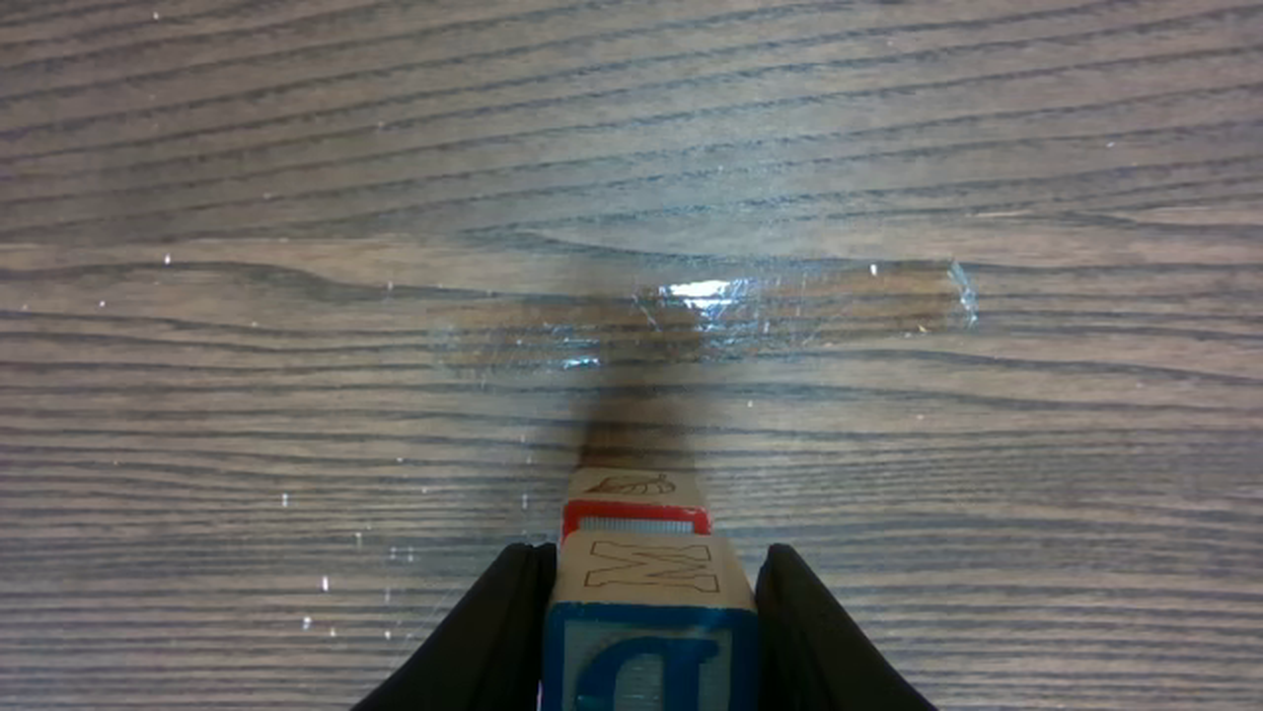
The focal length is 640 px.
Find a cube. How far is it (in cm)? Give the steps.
Location: (652, 629)
Edges: (547, 620), (756, 620)
Apparent span = 756 − 547 = 209 px
Physical span ≈ 2.5 cm
Distance from the camera = focal length × physical span / apparent span = 640 × 2.5 / 209 = 7.7 cm
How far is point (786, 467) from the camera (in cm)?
15.5
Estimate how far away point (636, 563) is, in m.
0.09
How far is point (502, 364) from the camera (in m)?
0.15
